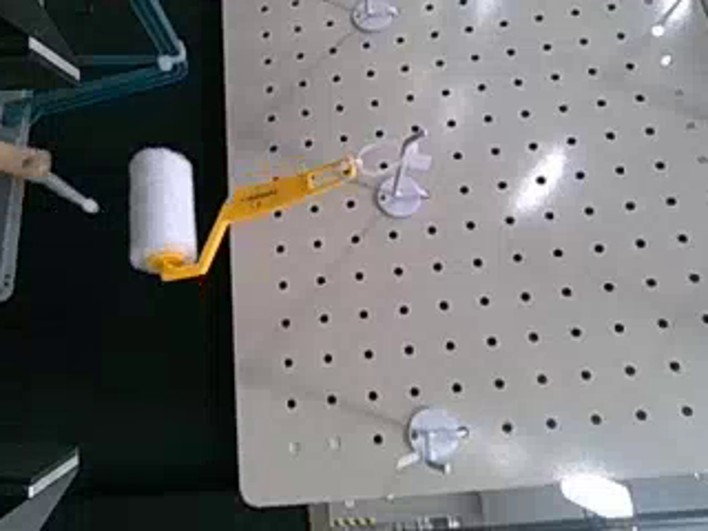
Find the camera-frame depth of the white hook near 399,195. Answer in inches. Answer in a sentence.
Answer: The depth at the white hook near 399,195 is 14.3 inches.
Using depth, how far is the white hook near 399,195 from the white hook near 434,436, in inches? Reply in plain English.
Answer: Straight-line distance, the white hook near 399,195 to the white hook near 434,436: 6.9 inches.
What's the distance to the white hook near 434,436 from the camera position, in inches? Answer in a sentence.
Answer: The distance from the camera to the white hook near 434,436 comes out to 12.6 inches.
